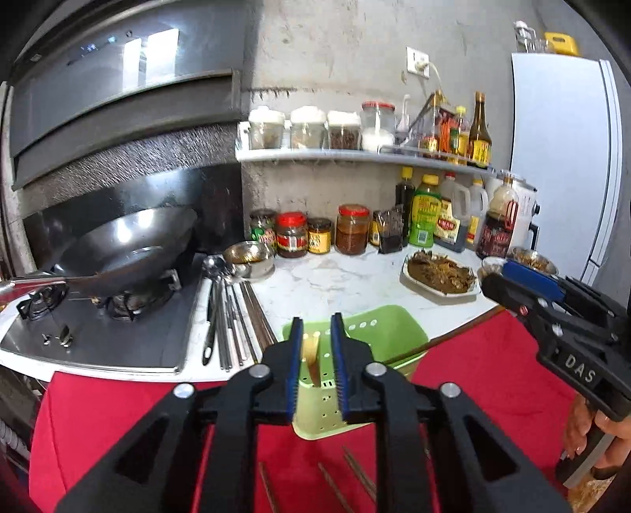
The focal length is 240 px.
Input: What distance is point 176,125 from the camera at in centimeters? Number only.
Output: 45.1
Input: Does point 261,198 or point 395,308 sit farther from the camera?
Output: point 261,198
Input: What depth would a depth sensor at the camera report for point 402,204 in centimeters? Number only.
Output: 69.4
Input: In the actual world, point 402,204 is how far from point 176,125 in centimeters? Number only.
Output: 67.2
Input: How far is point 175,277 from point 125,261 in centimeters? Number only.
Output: 16.4
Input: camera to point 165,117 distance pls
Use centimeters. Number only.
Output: 43.1
